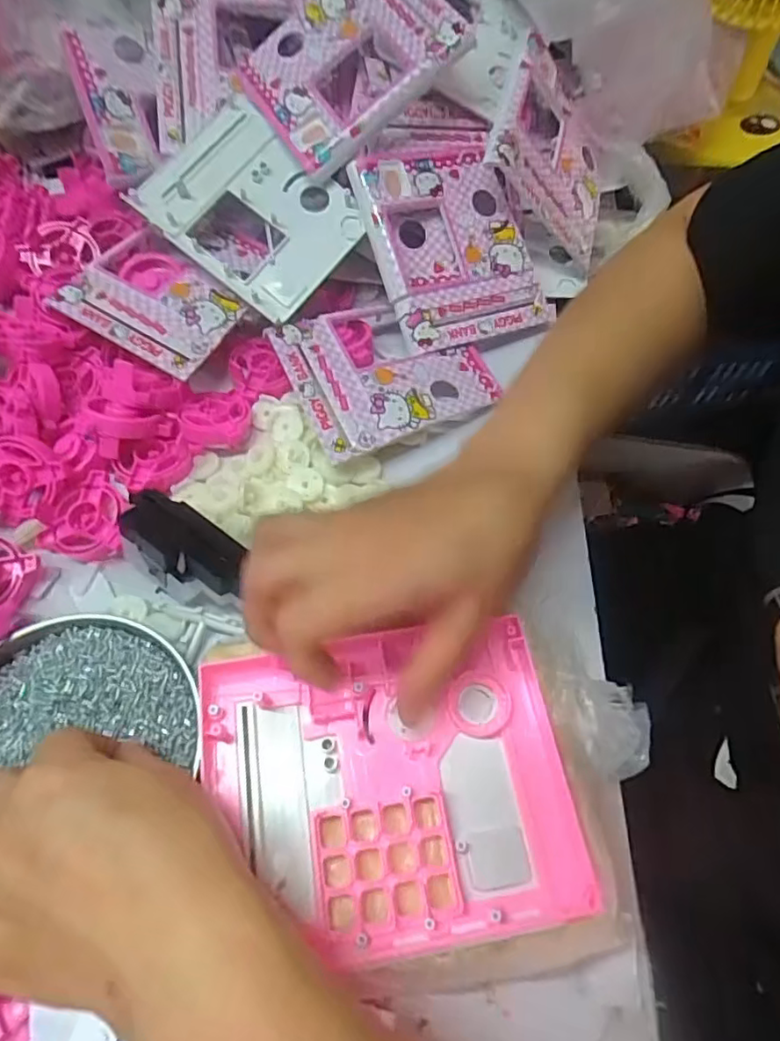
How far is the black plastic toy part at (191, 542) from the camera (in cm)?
33.9
